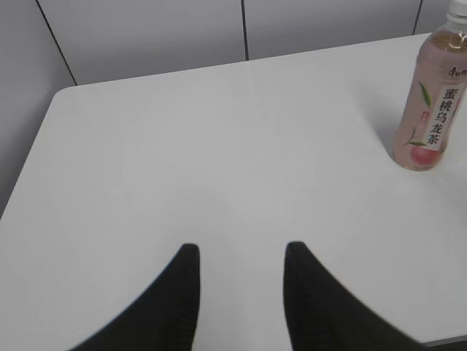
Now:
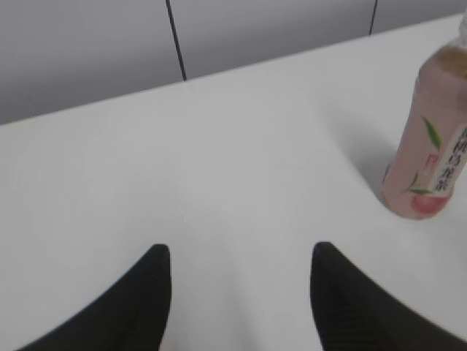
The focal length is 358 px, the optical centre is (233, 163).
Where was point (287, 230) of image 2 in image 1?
[312, 167]
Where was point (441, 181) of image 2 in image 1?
[432, 135]
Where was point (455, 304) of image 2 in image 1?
[430, 223]
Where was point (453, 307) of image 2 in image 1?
[428, 225]
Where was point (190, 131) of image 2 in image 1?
[247, 97]
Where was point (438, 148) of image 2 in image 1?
[428, 105]
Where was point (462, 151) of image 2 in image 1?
[447, 109]
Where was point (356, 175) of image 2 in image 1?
[374, 137]
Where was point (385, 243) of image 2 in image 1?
[386, 182]
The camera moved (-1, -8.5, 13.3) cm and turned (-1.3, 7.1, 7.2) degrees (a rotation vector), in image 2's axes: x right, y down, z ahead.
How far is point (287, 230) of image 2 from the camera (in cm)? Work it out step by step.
In image 1: (312, 167)
Lens distortion: small
Without the rotation = (312, 167) rotated by (1.3, -7.1, -7.2) degrees = (266, 152)
Disparity in y = 152 − 230 = -78 px
Pixels from centre = 152 − 163 = -11 px
Depth = (focal length × move down − pixels from centre × move ahead) / disparity = (358 × (-8.5) − (-11) × 13.3) / (-78) = (-3043 − (-146.3)) / (-78) = -2896.7 / (-78) = 37.1 cm
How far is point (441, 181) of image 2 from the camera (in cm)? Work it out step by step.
In image 1: (432, 135)
Lens distortion: small
Without the rotation = (432, 135) rotated by (1.3, -7.1, -7.2) degrees = (373, 108)
Disparity in y = 108 − 181 = -73 px
Pixels from centre = 108 − 163 = -55 px
Depth = (focal length × move down − pixels from centre × move ahead) / disparity = (358 × (-8.5) − (-55) × 13.3) / (-73) = (-3043 − (-731.5)) / (-73) = -2311.5 / (-73) = 31.7 cm
